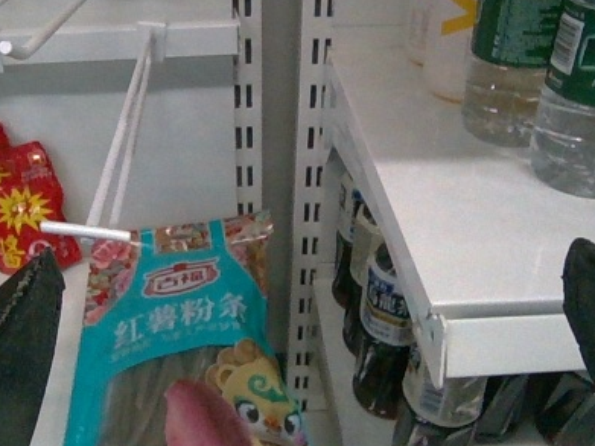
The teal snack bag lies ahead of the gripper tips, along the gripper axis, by 10 inches.
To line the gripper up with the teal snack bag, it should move 2 inches to the left and 13 inches down.
